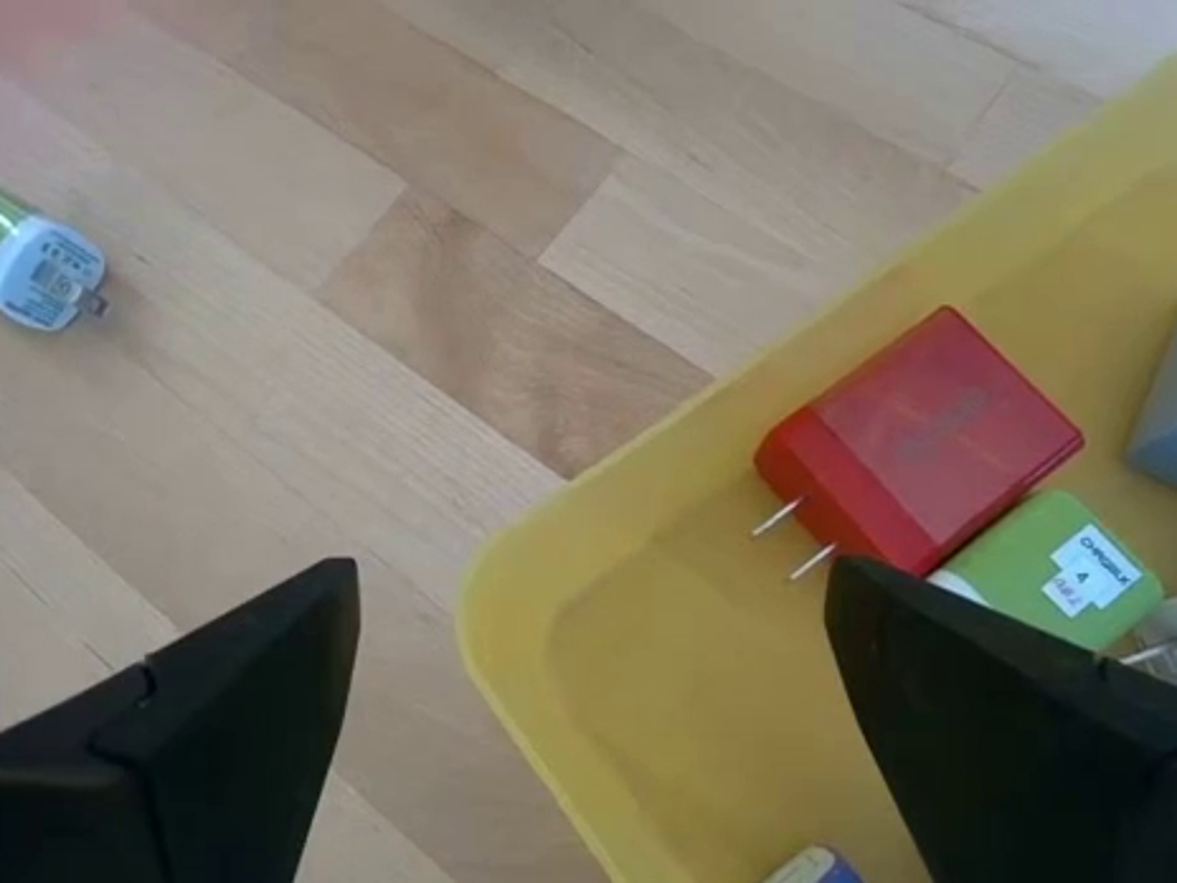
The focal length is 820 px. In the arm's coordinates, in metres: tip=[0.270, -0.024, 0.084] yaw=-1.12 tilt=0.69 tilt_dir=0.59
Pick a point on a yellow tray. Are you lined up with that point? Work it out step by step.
Yellow tray: pixel (658, 610)
Going straight down, the gripper lands at: (618, 659)
Gap right in the image ~ 0.010 m
Gap up in the image ~ 0.012 m
Image right, in the arm's axes = (cos(yaw), sin(yaw)) = (cos(-1.12), sin(-1.12)) = (0.436, -0.900)
Image up, in the arm's axes = (-sin(yaw), cos(yaw)) = (0.900, 0.436)
Move = gap right * image right + gap up * image up = 0.010 * (0.436, -0.900) + 0.012 * (0.900, 0.436) = (0.015, -0.004) m
Goal = tip + move = (0.270, -0.024) + (0.015, -0.004) = (0.285, -0.028) m
Length of the move = sqrt(0.015**2 + (-0.004)**2) = 0.016 m
Lined up (within 0.02 m)? 0.016 < 0.02, so yes
